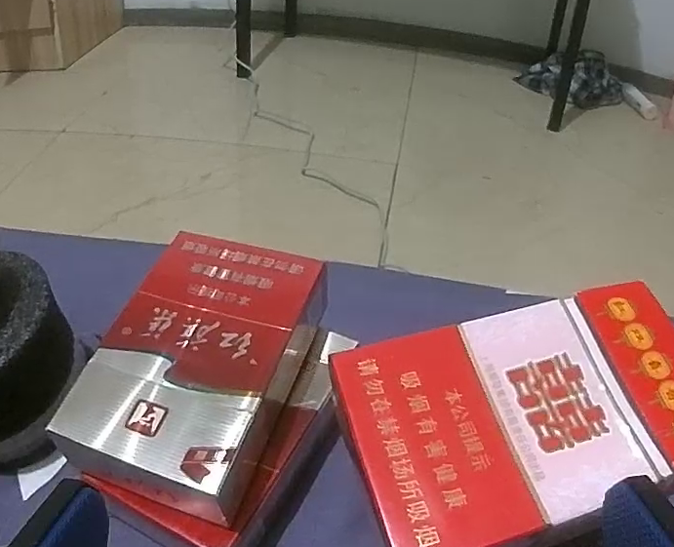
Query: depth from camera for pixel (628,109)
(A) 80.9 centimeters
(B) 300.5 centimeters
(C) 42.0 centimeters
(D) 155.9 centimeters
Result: D
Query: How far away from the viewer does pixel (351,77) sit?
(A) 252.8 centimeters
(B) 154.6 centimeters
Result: B
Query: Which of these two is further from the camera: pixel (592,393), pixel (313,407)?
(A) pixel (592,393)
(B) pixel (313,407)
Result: B
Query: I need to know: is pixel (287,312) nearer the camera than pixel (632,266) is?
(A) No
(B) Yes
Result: B
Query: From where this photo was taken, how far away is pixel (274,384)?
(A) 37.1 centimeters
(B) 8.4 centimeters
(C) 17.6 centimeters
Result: C
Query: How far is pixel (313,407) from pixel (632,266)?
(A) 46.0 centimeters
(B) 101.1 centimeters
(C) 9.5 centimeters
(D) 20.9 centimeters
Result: B
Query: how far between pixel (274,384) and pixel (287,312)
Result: 2.4 centimeters.
